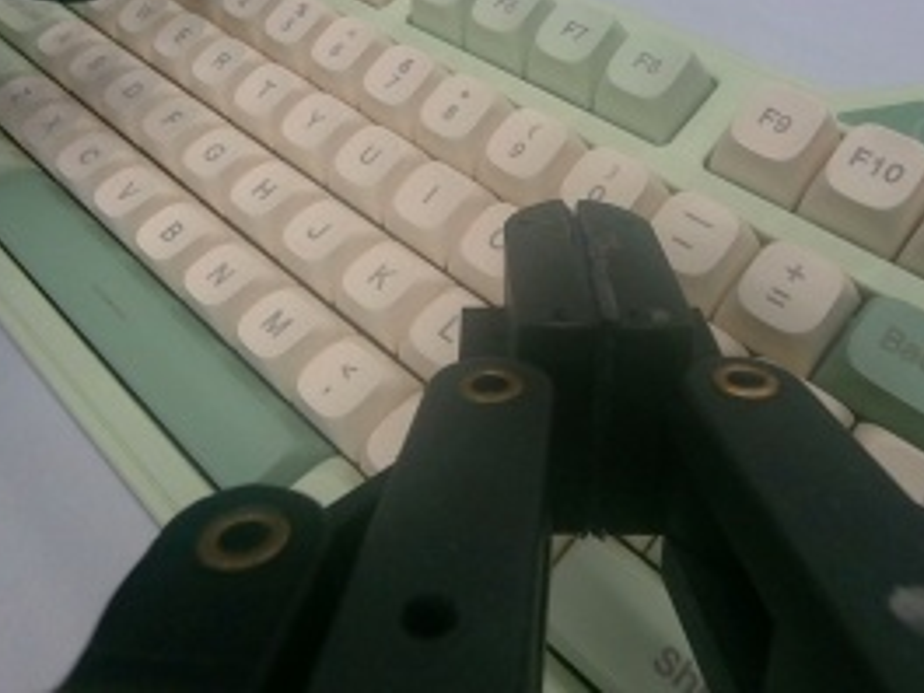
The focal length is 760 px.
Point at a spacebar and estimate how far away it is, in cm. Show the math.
Position in the image: (232, 421)
Edges: (109, 364), (176, 303)
Size in the image = sqrt((176 - 109)^2 + (364 - 303)^2) = 91 px
Actual size ≈ 1.7 cm
Distance = focal length * actual size / size in the image = 760 * 1.7 / 91 = 14.2 cm
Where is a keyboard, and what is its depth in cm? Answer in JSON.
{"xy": [215, 159], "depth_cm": 16.6}
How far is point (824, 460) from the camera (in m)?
0.06
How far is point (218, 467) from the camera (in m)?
0.13
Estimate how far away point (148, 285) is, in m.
0.15
